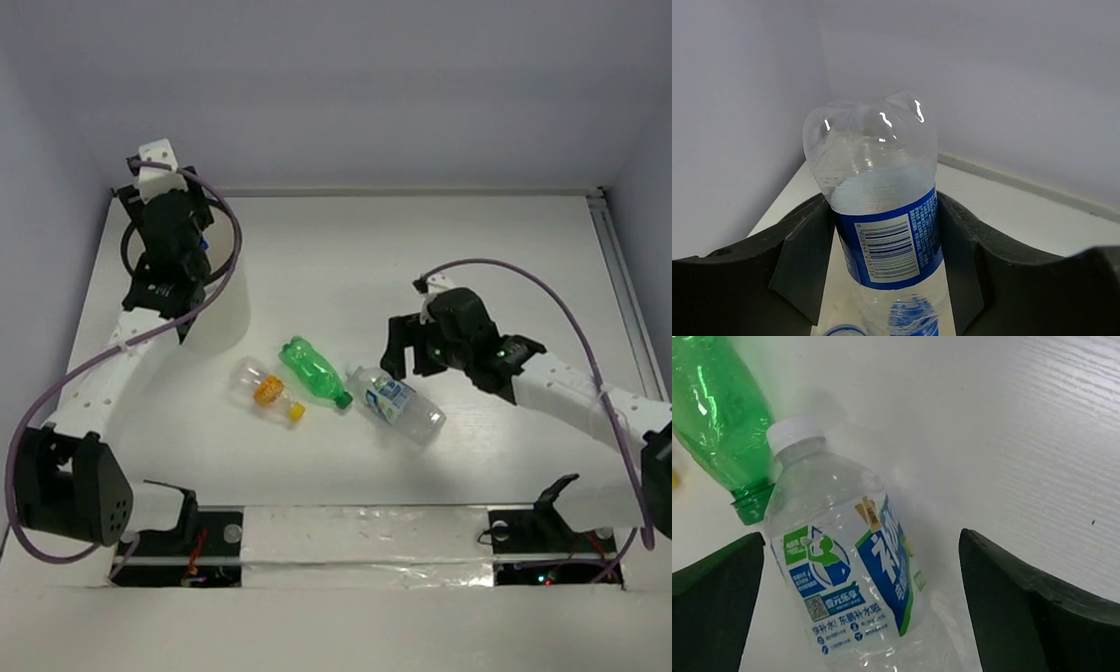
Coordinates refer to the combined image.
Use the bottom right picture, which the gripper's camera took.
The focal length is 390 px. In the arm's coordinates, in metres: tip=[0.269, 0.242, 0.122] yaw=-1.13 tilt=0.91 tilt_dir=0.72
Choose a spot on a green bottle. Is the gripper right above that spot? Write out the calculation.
Green bottle: pixel (694, 378)
Going straight down, the gripper lands at: (903, 525)
Error right in the picture ≈ -0.120 m
Error up in the picture ≈ 0.084 m
Picture right, in the arm's axes = (cos(yaw), sin(yaw)) = (cos(-1.13), sin(-1.13)) = (0.427, -0.904)
Picture up, in the arm's axes = (-sin(yaw), cos(yaw)) = (0.904, 0.427)
Move = error right × picture right + error up × picture up = -0.120 × (0.427, -0.904) + 0.084 × (0.904, 0.427) = (0.025, 0.144) m
Target = tip + move = (0.269, 0.242) + (0.025, 0.144) = (0.294, 0.386) m
Length of the move = √(0.025² + 0.144²) = 0.146 m
Lined up (within 0.02 m)? 0.146 ≥ 0.02, so no
